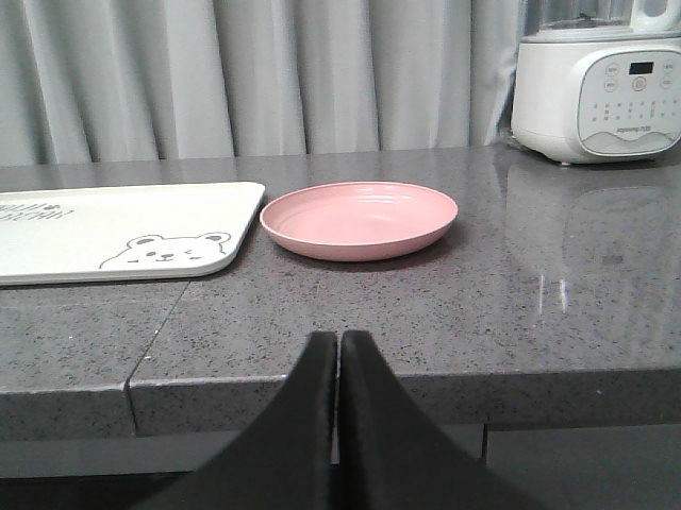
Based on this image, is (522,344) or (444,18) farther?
(444,18)

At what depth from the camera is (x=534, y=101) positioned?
76.1 cm

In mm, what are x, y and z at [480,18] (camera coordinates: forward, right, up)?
(863, 226, 361)

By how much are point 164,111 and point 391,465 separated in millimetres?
940

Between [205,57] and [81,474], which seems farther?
[205,57]

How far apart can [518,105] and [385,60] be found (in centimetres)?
23.2

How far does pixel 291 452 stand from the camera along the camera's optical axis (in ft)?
0.233

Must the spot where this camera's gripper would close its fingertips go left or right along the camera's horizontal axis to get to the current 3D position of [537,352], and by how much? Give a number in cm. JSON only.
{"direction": "right", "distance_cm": 12.6}

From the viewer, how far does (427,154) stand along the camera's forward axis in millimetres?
876

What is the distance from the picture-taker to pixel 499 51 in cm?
87.5

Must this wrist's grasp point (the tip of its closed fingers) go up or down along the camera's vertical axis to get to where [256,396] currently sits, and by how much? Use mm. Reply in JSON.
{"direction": "down", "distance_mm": 68}

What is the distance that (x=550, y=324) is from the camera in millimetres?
370

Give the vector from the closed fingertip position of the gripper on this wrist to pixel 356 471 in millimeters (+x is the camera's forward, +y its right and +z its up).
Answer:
(-43, 2, -4)

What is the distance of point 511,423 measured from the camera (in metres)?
0.349

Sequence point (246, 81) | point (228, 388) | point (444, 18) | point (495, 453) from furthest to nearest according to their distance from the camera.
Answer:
point (246, 81) → point (444, 18) → point (495, 453) → point (228, 388)

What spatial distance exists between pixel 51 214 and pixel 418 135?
58.5 cm

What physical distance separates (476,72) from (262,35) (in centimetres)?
36.1

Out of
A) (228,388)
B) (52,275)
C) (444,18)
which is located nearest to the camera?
(228,388)

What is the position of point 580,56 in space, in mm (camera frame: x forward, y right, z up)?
(678, 304, 234)

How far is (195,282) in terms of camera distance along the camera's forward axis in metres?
0.458

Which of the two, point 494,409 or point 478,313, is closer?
point 494,409

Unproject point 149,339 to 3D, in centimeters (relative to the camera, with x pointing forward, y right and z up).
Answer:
(37.7, -13.6, -7.0)

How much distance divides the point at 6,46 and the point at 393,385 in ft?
3.375

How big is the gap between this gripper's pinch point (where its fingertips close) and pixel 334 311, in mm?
279

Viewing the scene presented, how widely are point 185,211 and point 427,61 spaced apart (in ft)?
1.626

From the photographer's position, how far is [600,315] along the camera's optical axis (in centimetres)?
37.8

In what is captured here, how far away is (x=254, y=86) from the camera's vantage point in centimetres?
90.3
